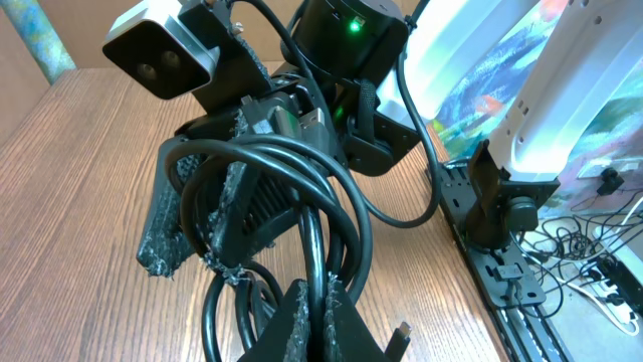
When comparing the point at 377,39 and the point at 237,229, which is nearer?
the point at 237,229

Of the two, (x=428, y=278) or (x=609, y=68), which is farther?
(x=428, y=278)

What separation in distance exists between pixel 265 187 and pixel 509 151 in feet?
0.933

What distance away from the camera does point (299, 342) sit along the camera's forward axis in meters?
0.062

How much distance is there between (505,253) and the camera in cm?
42.8

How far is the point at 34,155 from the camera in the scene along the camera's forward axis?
1.865 ft

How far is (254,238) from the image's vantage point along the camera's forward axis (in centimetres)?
14.5

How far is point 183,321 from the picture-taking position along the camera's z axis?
389 millimetres

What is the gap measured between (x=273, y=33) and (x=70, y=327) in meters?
0.666

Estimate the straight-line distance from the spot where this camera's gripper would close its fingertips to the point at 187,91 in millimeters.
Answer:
137

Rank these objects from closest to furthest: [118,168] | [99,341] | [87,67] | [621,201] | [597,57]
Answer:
1. [597,57]
2. [99,341]
3. [118,168]
4. [87,67]
5. [621,201]

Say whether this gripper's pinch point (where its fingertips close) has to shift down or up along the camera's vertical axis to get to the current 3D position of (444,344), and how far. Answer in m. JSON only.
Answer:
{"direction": "down", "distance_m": 0.157}

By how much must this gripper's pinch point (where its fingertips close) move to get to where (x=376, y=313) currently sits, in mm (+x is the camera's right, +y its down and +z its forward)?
(67, 129, 307)

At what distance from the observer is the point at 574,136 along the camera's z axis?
0.301m

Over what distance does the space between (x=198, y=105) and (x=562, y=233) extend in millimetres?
1627

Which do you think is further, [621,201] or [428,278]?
[621,201]

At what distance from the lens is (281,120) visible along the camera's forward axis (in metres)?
0.155

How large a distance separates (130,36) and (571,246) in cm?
178.9

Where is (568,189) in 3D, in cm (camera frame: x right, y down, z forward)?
(106.5, 3.5, 140.2)

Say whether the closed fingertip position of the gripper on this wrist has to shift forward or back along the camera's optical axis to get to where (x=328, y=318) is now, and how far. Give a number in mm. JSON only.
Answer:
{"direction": "back", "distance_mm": 23}

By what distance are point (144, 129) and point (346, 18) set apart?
550 mm

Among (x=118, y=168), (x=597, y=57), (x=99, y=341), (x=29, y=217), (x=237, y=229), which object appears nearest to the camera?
(x=237, y=229)

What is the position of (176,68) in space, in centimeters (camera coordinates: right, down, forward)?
(-7.4, -5.7, 16.5)

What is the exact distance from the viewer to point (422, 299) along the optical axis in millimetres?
415

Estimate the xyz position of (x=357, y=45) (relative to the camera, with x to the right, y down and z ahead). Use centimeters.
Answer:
(2.4, -9.3, 22.3)

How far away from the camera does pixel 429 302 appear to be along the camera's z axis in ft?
1.356

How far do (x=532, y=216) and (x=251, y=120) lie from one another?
339mm
